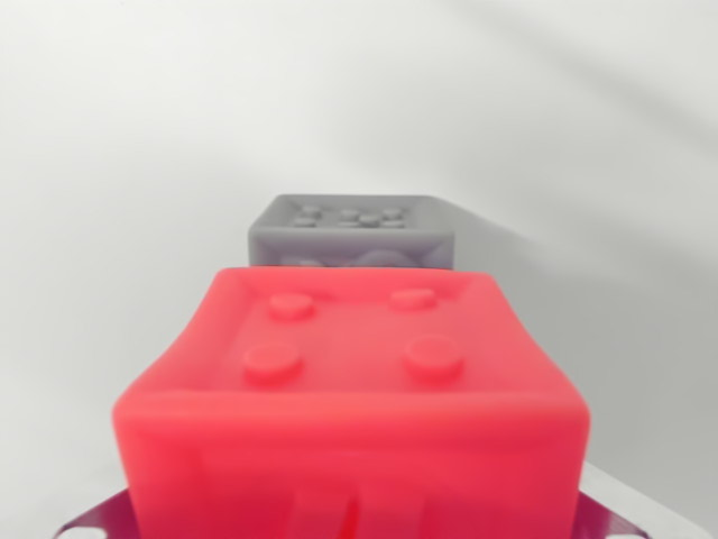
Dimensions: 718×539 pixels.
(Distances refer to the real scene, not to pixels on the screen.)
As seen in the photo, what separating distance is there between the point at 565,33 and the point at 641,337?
0.11m

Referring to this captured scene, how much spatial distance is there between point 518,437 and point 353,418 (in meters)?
0.02

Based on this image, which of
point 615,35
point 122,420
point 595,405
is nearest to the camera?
point 122,420

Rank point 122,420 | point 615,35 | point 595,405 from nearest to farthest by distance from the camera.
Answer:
1. point 122,420
2. point 615,35
3. point 595,405

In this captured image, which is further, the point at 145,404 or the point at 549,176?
the point at 549,176

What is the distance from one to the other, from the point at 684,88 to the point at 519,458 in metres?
0.17

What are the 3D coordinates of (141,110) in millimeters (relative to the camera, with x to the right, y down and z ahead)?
(-73, -52, 186)

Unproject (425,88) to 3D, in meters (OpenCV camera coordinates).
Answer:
(0.019, -0.059, 0.184)

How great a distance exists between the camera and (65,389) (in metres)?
0.21

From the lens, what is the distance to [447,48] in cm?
18.1

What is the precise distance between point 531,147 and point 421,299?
0.12m

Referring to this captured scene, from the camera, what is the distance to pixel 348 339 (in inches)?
3.26

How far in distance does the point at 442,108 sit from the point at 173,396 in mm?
145

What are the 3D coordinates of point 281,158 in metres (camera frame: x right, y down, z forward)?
(-0.029, -0.038, 0.191)

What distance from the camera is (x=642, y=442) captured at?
223mm

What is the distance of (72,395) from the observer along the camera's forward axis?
216 millimetres

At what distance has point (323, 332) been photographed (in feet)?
0.28

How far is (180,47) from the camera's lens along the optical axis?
180 millimetres

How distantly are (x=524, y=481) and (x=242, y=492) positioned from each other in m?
0.04

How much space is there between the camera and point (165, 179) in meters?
0.19

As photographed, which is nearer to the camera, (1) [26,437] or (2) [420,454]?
(2) [420,454]

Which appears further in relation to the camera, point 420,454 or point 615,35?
point 615,35

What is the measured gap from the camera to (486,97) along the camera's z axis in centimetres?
18.5
